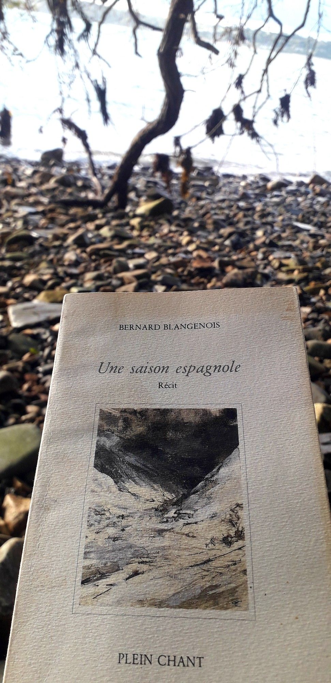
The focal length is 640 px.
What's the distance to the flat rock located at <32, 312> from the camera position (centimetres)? Roughly 125.4 cm
